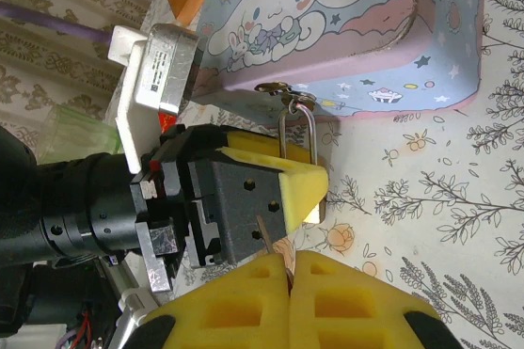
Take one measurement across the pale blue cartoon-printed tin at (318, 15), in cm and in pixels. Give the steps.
Physical size: about 18.0 cm
Edge pixels: (201, 15), (481, 15)
Size in pixels = 481 - 201 = 280 px
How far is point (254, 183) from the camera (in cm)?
18.4
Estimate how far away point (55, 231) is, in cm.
19.4
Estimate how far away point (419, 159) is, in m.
0.195
